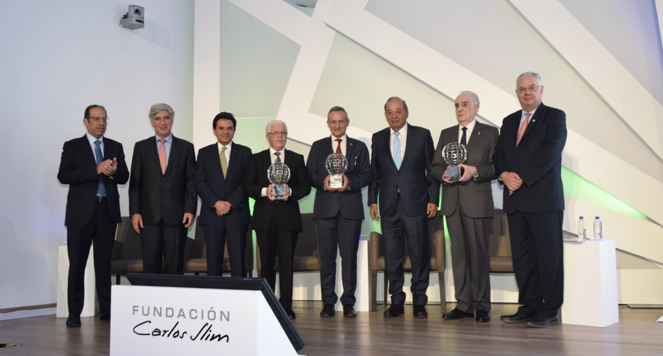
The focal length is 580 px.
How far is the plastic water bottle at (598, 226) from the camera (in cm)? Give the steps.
Opposite edges: (597, 216), (598, 239)
True size ≈ 18.1 cm
Size in pixels = sqrt((598 - 597)^2 + (239 - 216)^2) = 23 px
Distance = focal length * true size / size in pixels = 580 * 18.1 / 23 = 456.4 cm
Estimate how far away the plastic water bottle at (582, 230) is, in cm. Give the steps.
Opposite edges: (581, 216), (582, 240)
True size ≈ 18.9 cm
Size in pixels = sqrt((582 - 581)^2 + (240 - 216)^2) = 24 px
Distance = focal length * true size / size in pixels = 580 * 18.9 / 24 = 456.8 cm
